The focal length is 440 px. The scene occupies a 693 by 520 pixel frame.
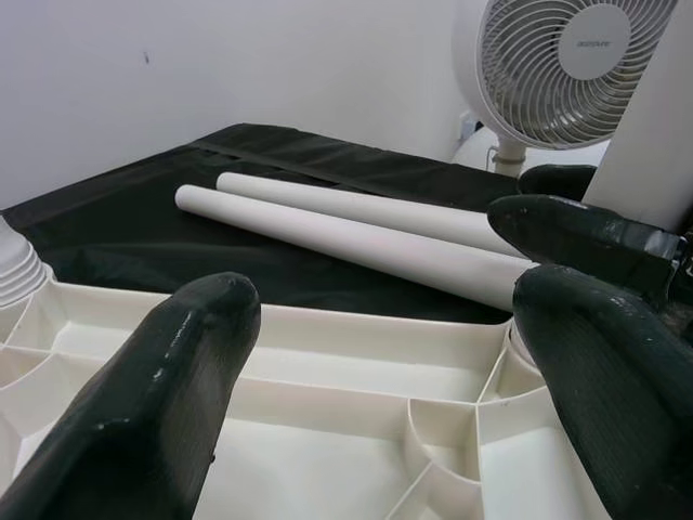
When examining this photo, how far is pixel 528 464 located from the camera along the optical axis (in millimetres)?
182

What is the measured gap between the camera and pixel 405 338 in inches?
9.22

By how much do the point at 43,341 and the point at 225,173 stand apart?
25.2 centimetres

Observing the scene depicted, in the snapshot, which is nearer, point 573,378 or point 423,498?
point 573,378

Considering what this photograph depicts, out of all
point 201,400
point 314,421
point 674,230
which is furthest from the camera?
point 314,421

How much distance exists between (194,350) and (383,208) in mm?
318

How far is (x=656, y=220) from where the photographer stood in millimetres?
145

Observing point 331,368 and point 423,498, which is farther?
point 331,368

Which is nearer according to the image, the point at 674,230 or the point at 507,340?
the point at 674,230

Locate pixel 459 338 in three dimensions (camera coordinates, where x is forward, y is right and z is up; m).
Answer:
(0.229, 0.056, -0.044)

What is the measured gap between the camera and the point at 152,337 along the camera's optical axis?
66 millimetres

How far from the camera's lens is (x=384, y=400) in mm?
192

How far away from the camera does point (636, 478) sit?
0.065m

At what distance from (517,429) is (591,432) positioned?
0.131 m

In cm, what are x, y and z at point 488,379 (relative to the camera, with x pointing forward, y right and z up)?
(21.8, 6.9, -6.3)

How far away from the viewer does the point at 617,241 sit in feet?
0.473

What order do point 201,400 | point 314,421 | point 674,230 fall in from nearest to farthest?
point 201,400 < point 674,230 < point 314,421

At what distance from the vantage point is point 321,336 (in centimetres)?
24.3

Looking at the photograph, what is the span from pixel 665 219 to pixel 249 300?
138mm

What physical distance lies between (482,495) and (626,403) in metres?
0.123

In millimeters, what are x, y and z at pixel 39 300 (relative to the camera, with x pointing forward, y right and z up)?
(246, -179, -26)

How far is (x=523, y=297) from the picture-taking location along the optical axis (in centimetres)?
9.5

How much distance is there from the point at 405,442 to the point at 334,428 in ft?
0.115
